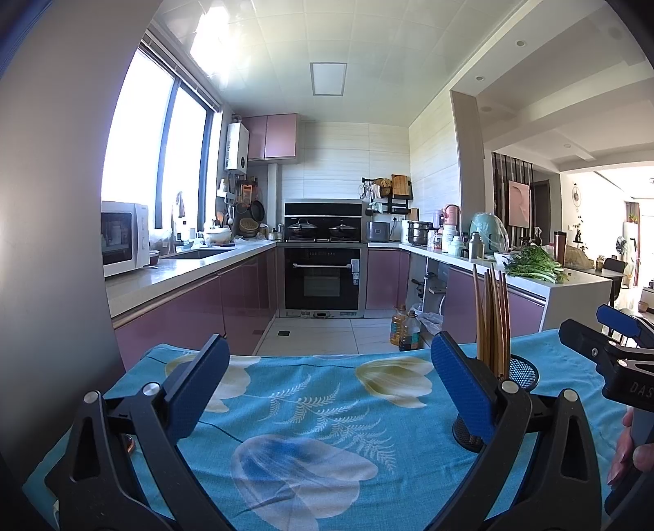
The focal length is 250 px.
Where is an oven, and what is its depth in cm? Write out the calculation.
Pixel: (323, 277)
Edge pixels: (278, 279), (366, 280)
Apparent size = √((366 - 278)² + (280 - 279)²) = 88 px
Real size ≈ 84.8 cm
Distance from the camera = focal length · real size / apparent size = 250 · 84.8 / 88 = 240.9 cm
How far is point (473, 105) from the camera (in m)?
1.580
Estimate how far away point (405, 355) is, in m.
0.393
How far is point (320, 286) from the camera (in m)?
2.447
